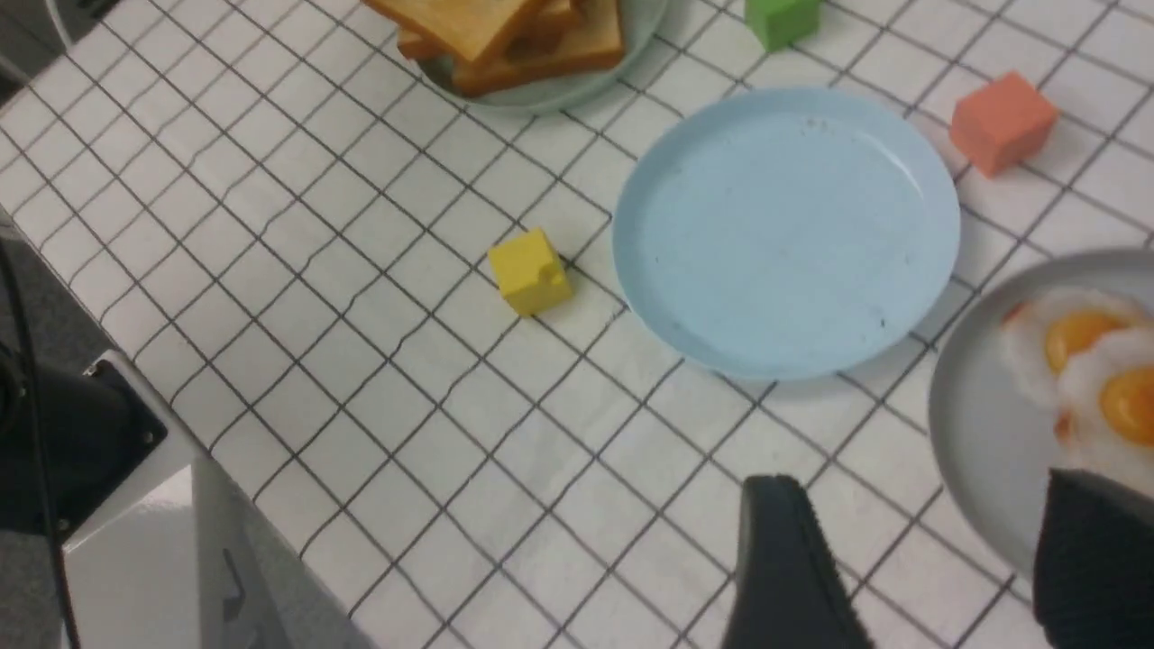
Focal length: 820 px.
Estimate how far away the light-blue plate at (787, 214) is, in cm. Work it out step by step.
True span ≈ 18.9 cm
Opposite edges: (612, 233), (958, 233)
Apparent span = 958 − 612 = 346 px
Depth = focal length × true span ÷ apparent span = 820 × 18.9 ÷ 346 = 44.8 cm
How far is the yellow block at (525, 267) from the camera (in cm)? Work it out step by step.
True span ≈ 4.4 cm
Opposite edges: (513, 239), (544, 308)
Apparent span = √((544 − 513)² + (308 − 239)²) = 76 px
Depth = focal length × true span ÷ apparent span = 820 × 4.4 ÷ 76 = 47.5 cm
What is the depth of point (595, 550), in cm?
43.2
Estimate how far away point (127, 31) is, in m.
0.678
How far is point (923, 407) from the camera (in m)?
0.419
